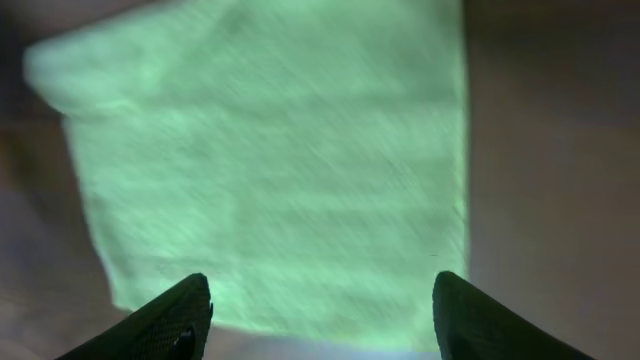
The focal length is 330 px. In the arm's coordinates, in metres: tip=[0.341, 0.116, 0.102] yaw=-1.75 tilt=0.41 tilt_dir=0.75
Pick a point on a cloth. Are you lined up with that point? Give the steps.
Cloth: at (270, 170)
Spot straight below the gripper: (379, 203)
Gap right in the image ~ -0.075 m
Gap up in the image ~ 0.017 m
Image right, in the arm's axes = (cos(yaw), sin(yaw)) = (cos(-1.75), sin(-1.75)) = (-0.178, -0.984)
Image up, in the arm's axes = (-sin(yaw), cos(yaw)) = (0.984, -0.178)
Move = gap right * image right + gap up * image up = -0.075 * (-0.178, -0.984) + 0.017 * (0.984, -0.178) = (0.030, 0.071) m
New position = tip + move = (0.341, 0.116) + (0.030, 0.071) = (0.371, 0.187) m
Length of the move = sqrt(0.030**2 + 0.071**2) = 0.077 m
Lined up (within 0.02 m)? 0.077 >= 0.02, so no
